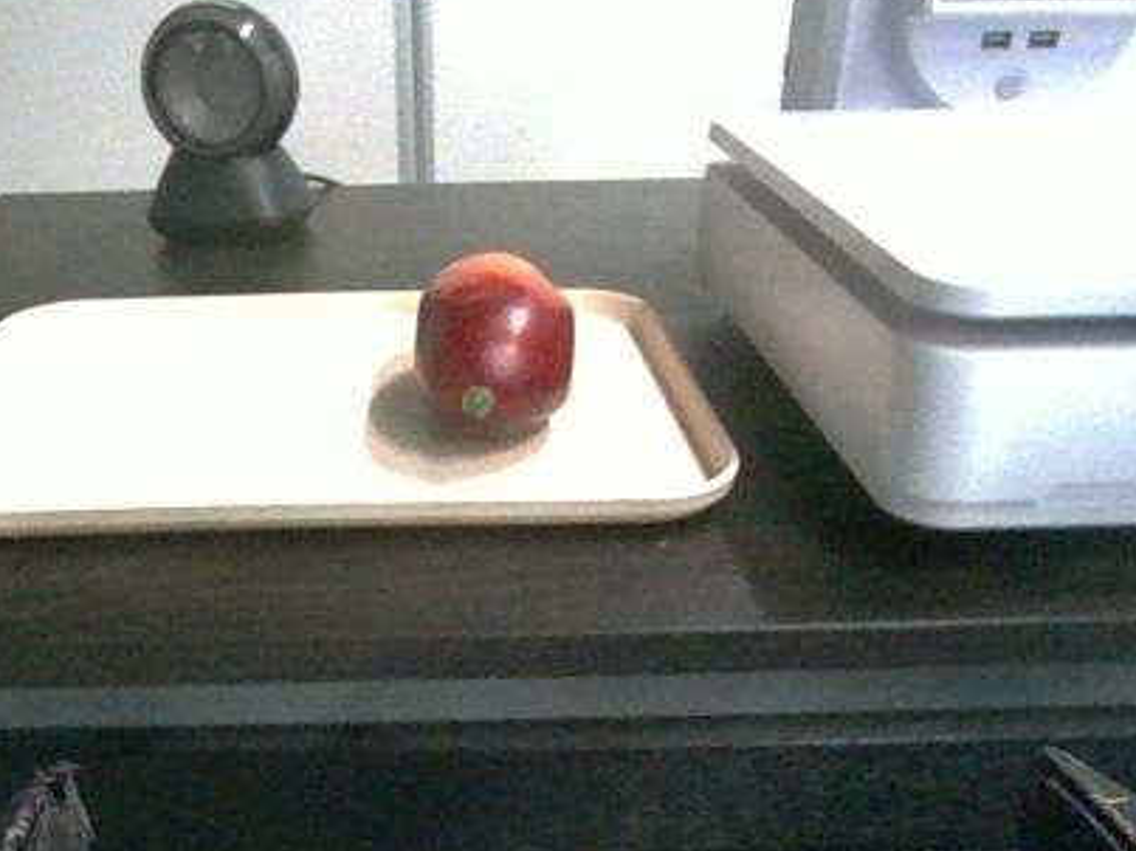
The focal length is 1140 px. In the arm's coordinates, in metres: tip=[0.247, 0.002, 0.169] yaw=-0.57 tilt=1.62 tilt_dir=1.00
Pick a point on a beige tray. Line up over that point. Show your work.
Beige tray: pixel (139, 418)
Going straight down, the gripper lands: below the image
Offset right in the image ~ -0.130 m
Offset up in the image ~ 0.354 m
Image right, in the arm's axes = (cos(yaw), sin(yaw)) = (cos(-0.57), sin(-0.57)) = (0.842, -0.540)
Image up, in the arm's axes = (-sin(yaw), cos(yaw)) = (0.540, 0.842)
Move = offset right * image right + offset up * image up = -0.130 * (0.842, -0.540) + 0.354 * (0.540, 0.842) = (0.082, 0.368) m
Goal = tip + move = (0.247, 0.002) + (0.082, 0.368) = (0.329, 0.370) m
Length of the move = sqrt(0.082**2 + 0.368**2) = 0.377 m
Lined up before moving (within 0.02 m)? 0.377 >= 0.02, so no
